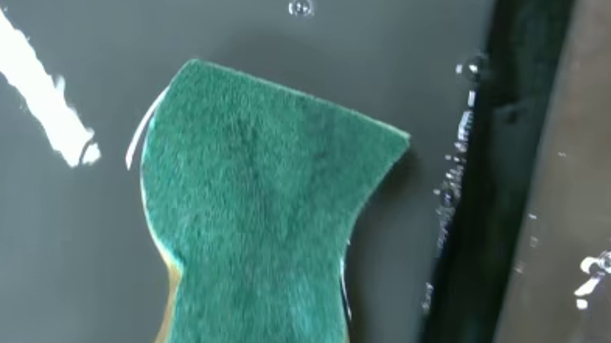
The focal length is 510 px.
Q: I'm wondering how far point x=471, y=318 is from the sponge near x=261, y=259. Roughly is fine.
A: About 7 centimeters
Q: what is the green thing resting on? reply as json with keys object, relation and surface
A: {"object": "green scrubby pad", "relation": "on", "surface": "smooth dark grey surface"}
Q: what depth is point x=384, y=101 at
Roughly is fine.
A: About 17 centimeters
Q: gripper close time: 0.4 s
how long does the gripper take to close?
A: the gripper takes 0.4 s to close.
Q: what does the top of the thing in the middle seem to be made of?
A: rough, fibrous scouring material
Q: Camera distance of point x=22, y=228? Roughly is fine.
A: About 16 centimeters
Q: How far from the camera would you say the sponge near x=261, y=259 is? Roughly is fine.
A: About 14 centimeters
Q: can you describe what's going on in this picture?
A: a green scrubby pad with a curved, waisted shape and a bit of yellowish edge showing sits on a smooth dark grey surface. the surface looks wet or shiny, with bubbles or droplets and a bright glare streak on the left. on the right there's a dark band and then a brownish area.
